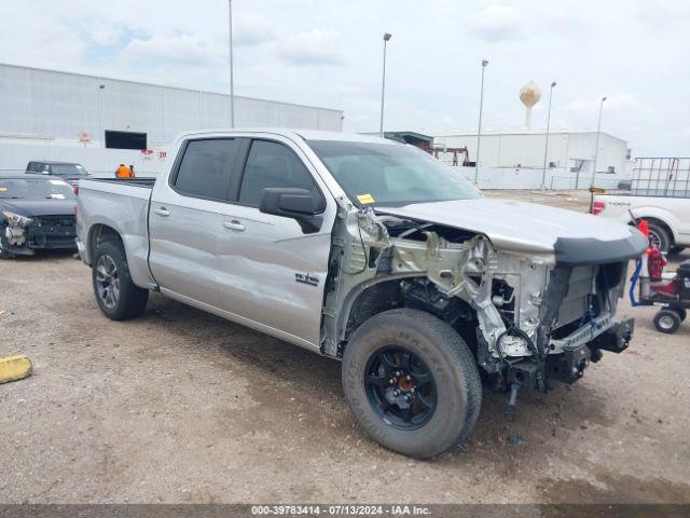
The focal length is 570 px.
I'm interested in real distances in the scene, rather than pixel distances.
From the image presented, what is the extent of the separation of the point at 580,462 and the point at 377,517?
141 cm

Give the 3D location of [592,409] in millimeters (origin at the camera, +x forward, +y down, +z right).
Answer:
(4219, 1120, 1842)

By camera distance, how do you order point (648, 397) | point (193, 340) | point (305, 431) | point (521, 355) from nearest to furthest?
point (521, 355) < point (305, 431) < point (648, 397) < point (193, 340)

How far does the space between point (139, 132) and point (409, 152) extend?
4085 centimetres

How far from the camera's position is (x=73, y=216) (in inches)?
385

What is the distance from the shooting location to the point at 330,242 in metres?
3.67

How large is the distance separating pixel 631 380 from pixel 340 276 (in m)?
2.84

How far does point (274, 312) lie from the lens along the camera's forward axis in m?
4.10

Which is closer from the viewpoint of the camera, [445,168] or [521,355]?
[521,355]

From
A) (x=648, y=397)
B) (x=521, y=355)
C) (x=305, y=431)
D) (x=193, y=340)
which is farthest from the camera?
(x=193, y=340)

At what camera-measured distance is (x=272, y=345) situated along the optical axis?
532 centimetres

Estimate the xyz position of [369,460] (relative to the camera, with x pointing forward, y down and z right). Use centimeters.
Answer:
(341, 121, 15)

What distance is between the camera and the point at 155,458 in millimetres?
3369

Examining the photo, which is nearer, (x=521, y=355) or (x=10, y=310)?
(x=521, y=355)

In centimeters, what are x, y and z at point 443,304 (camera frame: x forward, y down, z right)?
(336, 27, 58)

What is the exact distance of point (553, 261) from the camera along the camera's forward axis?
2.93 metres

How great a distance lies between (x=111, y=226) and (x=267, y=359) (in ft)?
7.18

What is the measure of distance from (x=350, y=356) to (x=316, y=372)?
1.19 meters

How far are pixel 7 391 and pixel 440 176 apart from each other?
3.72 metres

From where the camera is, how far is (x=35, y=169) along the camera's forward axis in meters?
18.2

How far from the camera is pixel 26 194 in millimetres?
10359

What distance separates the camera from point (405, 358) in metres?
3.41

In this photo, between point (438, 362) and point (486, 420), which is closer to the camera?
point (438, 362)
